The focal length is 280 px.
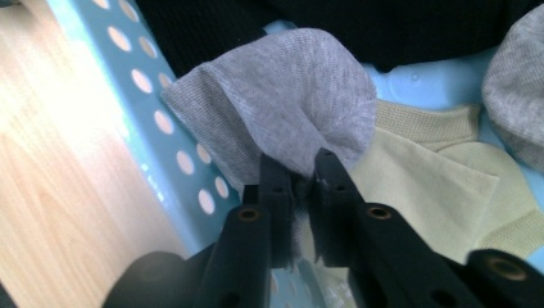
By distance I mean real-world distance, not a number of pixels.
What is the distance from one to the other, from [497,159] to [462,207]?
3.3 centimetres

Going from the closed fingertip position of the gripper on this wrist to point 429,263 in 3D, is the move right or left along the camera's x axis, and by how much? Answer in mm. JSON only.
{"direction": "right", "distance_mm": 21}

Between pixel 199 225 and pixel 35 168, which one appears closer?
pixel 199 225

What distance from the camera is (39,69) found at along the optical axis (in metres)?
0.169

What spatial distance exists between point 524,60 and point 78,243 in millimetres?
263

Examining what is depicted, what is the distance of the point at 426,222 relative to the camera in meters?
0.142

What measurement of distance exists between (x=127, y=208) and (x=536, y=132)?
0.711 ft

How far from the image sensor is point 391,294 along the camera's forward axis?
51mm

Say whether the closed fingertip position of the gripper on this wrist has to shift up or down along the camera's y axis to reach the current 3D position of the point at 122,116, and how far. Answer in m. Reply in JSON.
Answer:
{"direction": "up", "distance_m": 0.017}

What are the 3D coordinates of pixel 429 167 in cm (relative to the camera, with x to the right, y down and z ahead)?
(7.8, 0.7, 13.7)

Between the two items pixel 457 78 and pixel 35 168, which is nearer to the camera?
pixel 457 78

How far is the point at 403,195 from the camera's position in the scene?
14.4 cm

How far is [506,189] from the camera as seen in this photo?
0.142m

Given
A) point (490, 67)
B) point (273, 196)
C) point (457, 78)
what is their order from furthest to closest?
point (457, 78)
point (490, 67)
point (273, 196)

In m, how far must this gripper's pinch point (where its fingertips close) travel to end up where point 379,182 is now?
0.058

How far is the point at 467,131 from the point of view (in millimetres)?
140

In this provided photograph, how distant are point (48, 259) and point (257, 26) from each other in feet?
0.688

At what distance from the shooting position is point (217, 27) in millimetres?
125

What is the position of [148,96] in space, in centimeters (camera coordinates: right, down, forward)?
(-4.0, -1.8, 8.9)

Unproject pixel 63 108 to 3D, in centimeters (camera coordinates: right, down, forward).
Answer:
(-12.9, -2.8, 17.1)

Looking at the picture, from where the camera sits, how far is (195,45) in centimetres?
12.1

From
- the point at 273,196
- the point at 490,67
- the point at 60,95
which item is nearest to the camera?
the point at 273,196

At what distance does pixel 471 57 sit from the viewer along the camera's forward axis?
0.136 m

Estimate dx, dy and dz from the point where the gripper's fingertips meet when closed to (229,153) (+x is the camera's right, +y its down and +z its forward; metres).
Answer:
(-0.023, -0.007, -0.021)

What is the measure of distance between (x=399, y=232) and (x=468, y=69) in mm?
118

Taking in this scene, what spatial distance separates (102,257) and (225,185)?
0.150 metres
